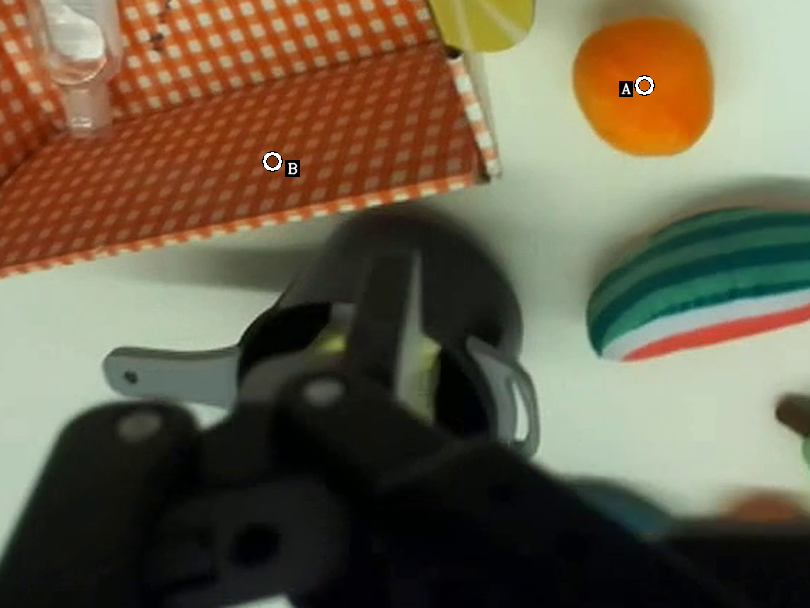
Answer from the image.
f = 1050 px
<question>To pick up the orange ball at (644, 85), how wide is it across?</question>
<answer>53 millimetres.</answer>
